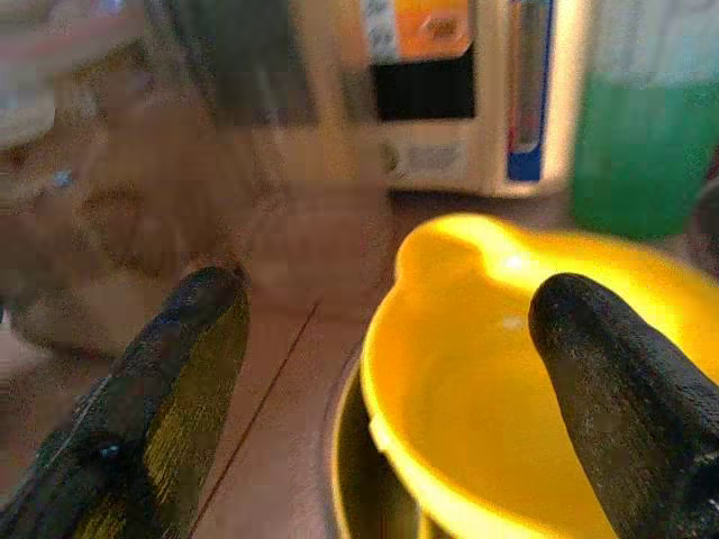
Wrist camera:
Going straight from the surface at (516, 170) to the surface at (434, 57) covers 70 mm.
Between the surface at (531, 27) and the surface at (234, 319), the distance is 179 mm.
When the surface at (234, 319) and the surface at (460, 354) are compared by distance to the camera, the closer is the surface at (234, 319).
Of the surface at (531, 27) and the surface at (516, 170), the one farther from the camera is the surface at (516, 170).
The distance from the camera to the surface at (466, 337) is 185 mm.
